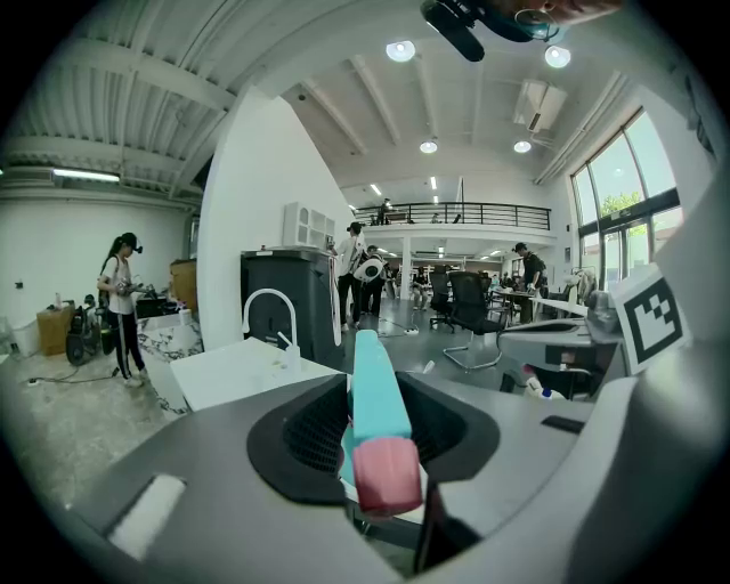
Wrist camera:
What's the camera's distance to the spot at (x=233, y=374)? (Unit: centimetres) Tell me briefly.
The distance from the camera to the spot at (x=233, y=374) is 53.7 centimetres.
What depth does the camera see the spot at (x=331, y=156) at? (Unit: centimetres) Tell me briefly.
The spot at (x=331, y=156) lies at roughly 575.5 centimetres from the camera.
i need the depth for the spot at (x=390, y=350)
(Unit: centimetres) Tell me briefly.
From where the picture was taken, the spot at (x=390, y=350) is about 199.0 centimetres away.
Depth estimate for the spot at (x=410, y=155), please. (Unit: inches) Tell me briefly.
The z-distance from the camera to the spot at (x=410, y=155) is 206.2 inches.
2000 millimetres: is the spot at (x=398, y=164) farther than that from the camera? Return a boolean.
True
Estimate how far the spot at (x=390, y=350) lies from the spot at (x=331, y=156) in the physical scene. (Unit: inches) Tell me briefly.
A string stretched from the spot at (x=331, y=156) to the spot at (x=390, y=350) would measure 287.9 inches.
